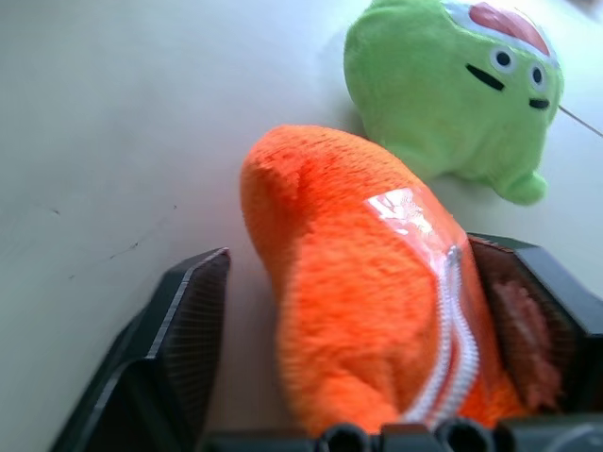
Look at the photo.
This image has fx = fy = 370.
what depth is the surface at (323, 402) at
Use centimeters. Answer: 6.1 cm
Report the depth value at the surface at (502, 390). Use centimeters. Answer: 7.3 cm
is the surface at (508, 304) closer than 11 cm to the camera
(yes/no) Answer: Yes
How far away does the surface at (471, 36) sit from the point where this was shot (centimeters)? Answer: 12.8 cm
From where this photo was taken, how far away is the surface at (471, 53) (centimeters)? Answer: 12.9 cm
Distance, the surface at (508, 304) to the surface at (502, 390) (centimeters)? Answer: 1.7 cm
